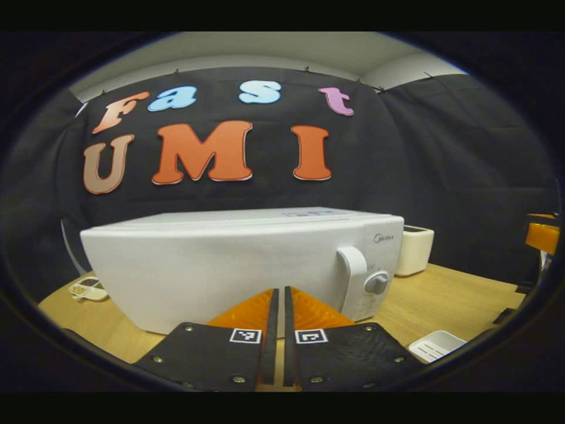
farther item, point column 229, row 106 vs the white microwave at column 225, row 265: Point column 229, row 106
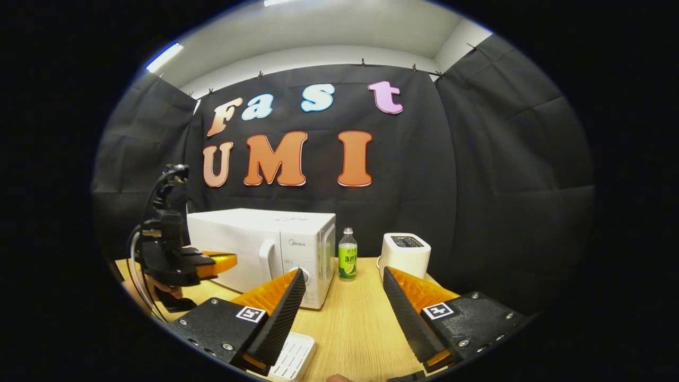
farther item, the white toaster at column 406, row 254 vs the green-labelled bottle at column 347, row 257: The green-labelled bottle
